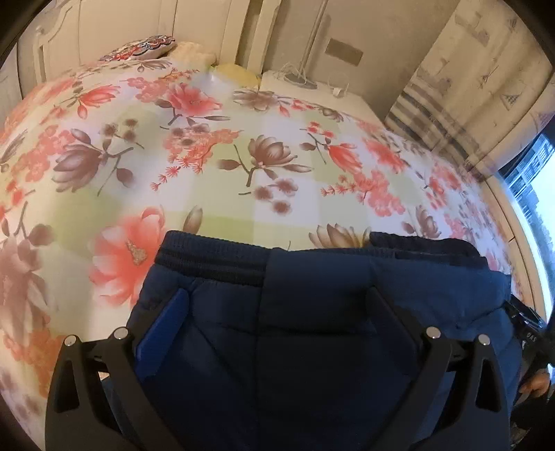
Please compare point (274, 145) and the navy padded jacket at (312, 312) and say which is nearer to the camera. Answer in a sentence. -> In the comparison between point (274, 145) and the navy padded jacket at (312, 312), the closer to the camera is the navy padded jacket at (312, 312).
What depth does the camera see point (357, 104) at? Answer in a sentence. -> Point (357, 104) appears at a camera distance of 795 millimetres.
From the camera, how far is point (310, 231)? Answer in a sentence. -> The scene depth at point (310, 231) is 175 millimetres.
